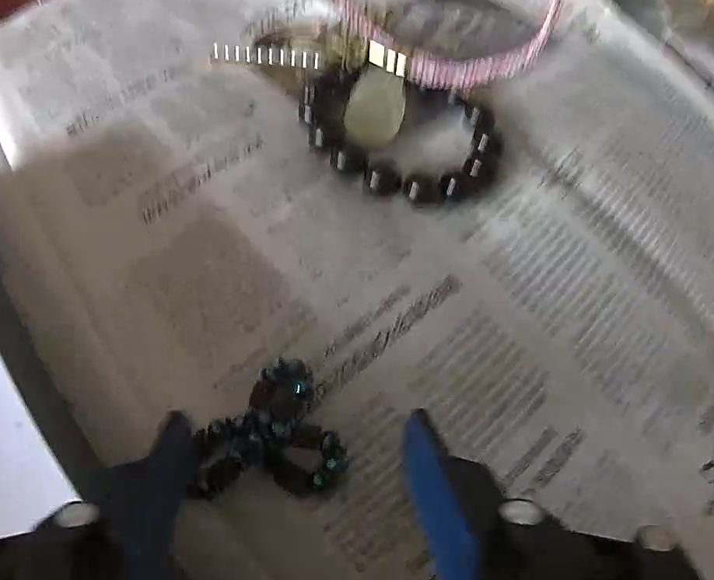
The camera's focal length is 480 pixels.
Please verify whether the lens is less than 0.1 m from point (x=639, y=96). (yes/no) no
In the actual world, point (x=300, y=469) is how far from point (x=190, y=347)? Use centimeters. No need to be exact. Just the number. 5
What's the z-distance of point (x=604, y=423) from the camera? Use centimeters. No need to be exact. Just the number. 15
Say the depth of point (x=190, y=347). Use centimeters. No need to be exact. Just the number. 14
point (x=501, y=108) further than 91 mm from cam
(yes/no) yes
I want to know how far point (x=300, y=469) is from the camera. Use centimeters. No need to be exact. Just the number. 13
